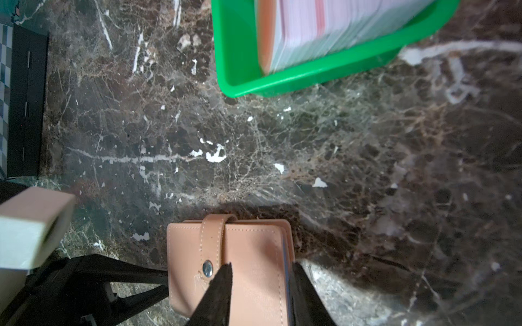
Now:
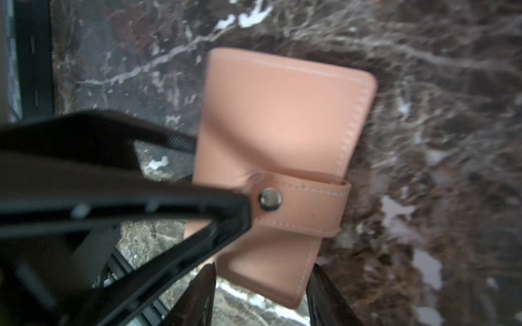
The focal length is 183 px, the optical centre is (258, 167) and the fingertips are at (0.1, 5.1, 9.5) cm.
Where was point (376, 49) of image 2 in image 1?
[284, 204]
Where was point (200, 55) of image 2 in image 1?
[178, 167]
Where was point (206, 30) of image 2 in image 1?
[183, 152]
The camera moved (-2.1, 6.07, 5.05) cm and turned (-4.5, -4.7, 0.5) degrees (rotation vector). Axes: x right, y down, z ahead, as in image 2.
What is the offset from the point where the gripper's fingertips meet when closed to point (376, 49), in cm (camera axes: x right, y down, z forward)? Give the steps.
Match in image 1: (284, 204)
Lens distortion: small
Without the rotation = (284, 204) rotated by (4.5, 4.7, -0.5) degrees = (299, 189)
Disparity in y = 189 - 49 = 140 px
Pixels from centre = 189 - 167 = 22 px
Depth = (focal length * move down - pixels from centre * move ahead) / disparity = (183 * 6.07 - 22 * 5.05) / 140 = (1110.81 - 111.1) / 140 = 999.71 / 140 = 7.1 cm
Right of the camera ≈ 4.6 cm
Down from the camera ≈ -4.3 cm
Offset = (right, down, depth) - fingertips = (4.6, -4.3, 7.1) - (0.1, 5.1, 9.5) = (4.5, -9.4, -2.4) cm
Is that point where the fingertips would close? no
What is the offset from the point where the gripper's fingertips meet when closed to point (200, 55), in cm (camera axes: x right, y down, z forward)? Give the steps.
Match in image 1: (178, 167)
Lens distortion: small
Without the rotation = (178, 167) rotated by (4.5, 4.7, -0.5) degrees = (195, 153)
Disparity in y = 153 - 55 = 98 px
Pixels from centre = 153 - 167 = -14 px
Depth = (focal length * move down - pixels from centre * move ahead) / disparity = (183 * 6.07 - (-14) * 5.05) / 98 = (1110.81 - (-70.7)) / 98 = 1181.51 / 98 = 12.1 cm
Right of the camera ≈ -3.8 cm
Down from the camera ≈ -7.0 cm
Offset = (right, down, depth) - fingertips = (-3.8, -7.0, 12.1) - (0.1, 5.1, 9.5) = (-3.9, -12.1, 2.6) cm
Is that point where the fingertips would close? no
